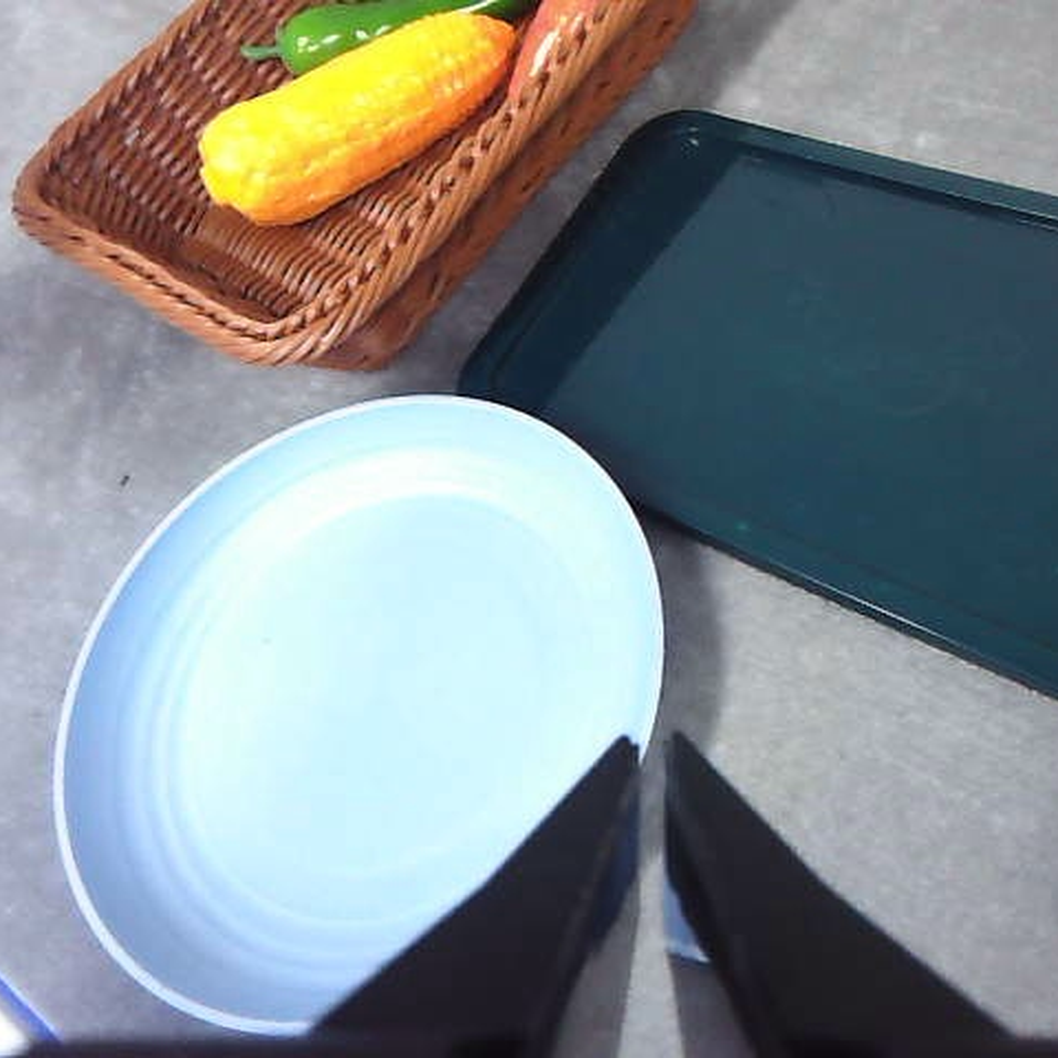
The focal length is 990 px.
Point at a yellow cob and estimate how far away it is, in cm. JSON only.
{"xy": [355, 113], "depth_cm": 38.9}
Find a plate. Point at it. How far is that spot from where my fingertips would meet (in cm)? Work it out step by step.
Where the fingertips would meet: at (653, 764), depth ≈ 12.3 cm
Plate: at (364, 706), depth ≈ 32.2 cm
Ahead = object depth − fingertip depth = 32.2 − 12.3 = 19.9 cm
Right of the fingertips ≈ -9.2 cm
Down from the fingertips ≈ 2.9 cm
Distance = √(ahead² + right² + down²) = √(19.9² + (-9.2)² + 2.9²) = 22.1 cm
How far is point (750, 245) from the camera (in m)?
0.365
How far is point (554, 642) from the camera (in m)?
0.316
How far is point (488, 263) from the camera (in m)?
0.398
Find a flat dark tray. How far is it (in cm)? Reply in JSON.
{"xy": [940, 400], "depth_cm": 31.7}
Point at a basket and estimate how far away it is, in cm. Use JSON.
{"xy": [252, 276], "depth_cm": 40.7}
